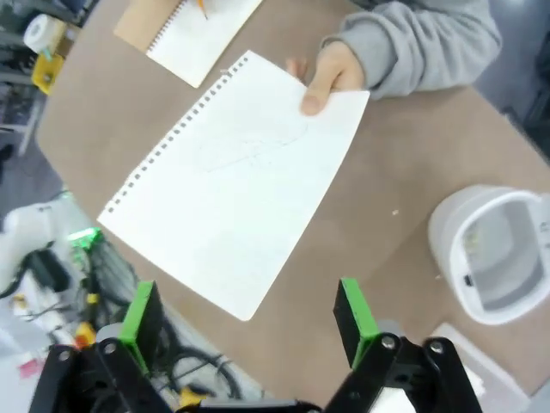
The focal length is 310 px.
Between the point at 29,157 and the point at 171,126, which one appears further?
the point at 29,157

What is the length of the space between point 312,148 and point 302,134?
1.9 cm

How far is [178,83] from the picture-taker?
0.475m

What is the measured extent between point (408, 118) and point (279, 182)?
257mm

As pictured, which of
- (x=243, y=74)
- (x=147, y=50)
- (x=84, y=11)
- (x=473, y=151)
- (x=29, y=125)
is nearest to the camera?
(x=243, y=74)

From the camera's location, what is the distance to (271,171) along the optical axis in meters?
0.234

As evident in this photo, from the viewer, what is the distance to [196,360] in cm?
72.0

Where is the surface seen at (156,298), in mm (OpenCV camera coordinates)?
(-56, 39, 135)

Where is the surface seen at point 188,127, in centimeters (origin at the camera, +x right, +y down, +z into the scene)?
(-7.3, -7.2, 24.9)

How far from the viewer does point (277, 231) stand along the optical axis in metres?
0.209

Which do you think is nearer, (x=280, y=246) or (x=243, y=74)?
(x=280, y=246)

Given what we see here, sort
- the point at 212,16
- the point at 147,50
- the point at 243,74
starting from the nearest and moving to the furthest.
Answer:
the point at 243,74
the point at 212,16
the point at 147,50

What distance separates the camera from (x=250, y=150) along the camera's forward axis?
24.5 centimetres

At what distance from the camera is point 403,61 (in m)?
0.291

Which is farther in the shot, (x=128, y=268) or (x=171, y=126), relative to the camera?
(x=128, y=268)

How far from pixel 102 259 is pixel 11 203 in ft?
7.386

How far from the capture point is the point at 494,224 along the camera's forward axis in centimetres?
35.8

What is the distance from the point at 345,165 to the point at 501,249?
0.850ft

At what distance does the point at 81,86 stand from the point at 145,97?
210 millimetres

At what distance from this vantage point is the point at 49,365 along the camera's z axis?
0.248 feet

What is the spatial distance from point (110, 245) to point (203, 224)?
0.680m

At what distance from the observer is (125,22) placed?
0.494 m

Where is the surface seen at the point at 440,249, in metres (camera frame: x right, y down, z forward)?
(0.187, 0.041, 0.319)
